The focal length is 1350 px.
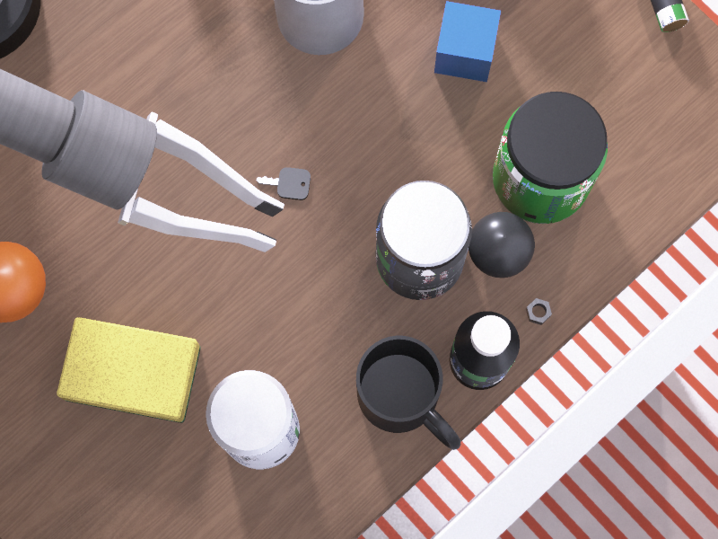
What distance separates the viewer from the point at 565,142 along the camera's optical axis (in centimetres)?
108.7

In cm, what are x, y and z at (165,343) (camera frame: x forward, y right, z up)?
(113.6, -16.3, -6.2)

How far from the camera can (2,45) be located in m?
1.204

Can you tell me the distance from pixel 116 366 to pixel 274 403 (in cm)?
17.4

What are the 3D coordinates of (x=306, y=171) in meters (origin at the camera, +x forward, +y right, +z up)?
(1.196, -0.047, 0.087)

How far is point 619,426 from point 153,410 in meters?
1.113

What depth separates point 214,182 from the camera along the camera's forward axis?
1199mm

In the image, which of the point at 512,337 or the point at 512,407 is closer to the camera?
the point at 512,337

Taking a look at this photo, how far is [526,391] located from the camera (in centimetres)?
208.4

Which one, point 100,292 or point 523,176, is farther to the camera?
point 100,292

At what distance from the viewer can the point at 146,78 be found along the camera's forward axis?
1222mm

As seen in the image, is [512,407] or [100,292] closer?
[100,292]

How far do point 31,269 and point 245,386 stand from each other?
0.750ft

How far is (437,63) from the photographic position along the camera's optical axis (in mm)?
1197

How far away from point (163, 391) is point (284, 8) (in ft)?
1.120

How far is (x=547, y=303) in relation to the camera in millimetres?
1160

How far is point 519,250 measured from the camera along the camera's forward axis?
112.9 centimetres
